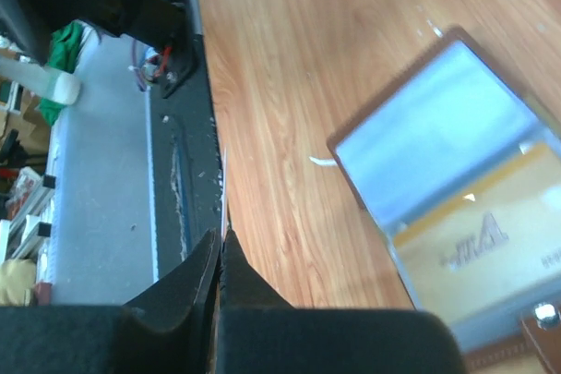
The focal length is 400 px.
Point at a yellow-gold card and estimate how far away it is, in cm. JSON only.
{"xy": [527, 226], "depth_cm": 17.1}
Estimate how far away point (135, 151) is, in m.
0.545
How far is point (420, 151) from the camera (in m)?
0.220
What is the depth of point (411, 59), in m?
0.253
